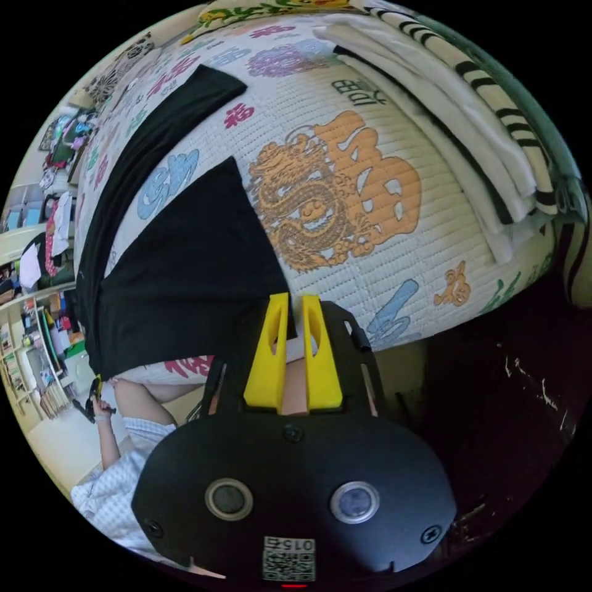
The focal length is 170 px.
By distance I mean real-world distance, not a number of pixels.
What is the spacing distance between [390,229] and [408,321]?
105 mm

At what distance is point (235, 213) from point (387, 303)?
0.642 ft

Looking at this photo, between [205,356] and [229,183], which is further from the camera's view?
[205,356]

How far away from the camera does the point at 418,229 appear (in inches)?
5.71

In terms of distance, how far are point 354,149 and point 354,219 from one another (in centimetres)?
8.1

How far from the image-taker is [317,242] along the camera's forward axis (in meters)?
0.17

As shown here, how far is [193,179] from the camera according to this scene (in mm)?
175

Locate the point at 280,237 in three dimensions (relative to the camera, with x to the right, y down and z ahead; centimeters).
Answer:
(-1.8, -6.5, 17.3)

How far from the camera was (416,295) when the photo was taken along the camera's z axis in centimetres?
16.3

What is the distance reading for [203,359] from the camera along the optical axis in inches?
9.75

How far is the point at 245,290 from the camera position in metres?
0.20

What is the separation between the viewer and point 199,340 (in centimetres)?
23.2

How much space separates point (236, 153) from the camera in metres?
0.16

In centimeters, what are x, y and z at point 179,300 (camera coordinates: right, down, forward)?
(-17.9, 0.0, 22.4)

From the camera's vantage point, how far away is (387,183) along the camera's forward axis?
0.457 ft

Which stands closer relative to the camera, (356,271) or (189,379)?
(356,271)

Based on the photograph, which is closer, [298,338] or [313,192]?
[313,192]

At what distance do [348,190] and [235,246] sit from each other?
13.6cm

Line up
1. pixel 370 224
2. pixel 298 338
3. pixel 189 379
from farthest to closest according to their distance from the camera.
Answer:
pixel 189 379
pixel 298 338
pixel 370 224

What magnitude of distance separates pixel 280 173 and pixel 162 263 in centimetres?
21.2

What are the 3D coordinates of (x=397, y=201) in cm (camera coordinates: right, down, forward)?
(10.1, -10.0, 14.2)

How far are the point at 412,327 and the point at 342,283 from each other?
10.6 centimetres

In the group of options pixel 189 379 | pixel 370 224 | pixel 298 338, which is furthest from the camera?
pixel 189 379
